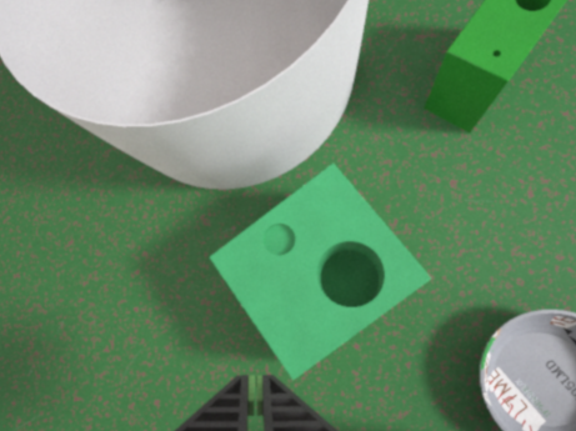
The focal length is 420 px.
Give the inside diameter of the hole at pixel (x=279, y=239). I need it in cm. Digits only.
1.9

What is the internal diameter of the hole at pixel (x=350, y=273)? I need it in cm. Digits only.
3.7

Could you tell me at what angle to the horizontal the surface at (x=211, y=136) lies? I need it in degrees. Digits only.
88

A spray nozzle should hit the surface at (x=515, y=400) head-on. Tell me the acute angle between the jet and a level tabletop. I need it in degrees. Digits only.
89

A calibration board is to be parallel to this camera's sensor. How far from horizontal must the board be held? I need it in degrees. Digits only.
14

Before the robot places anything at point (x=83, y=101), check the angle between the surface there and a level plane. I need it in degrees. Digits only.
87

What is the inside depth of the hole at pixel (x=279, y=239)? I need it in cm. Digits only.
0.4

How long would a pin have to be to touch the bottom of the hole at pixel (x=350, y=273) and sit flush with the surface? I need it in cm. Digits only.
3.9

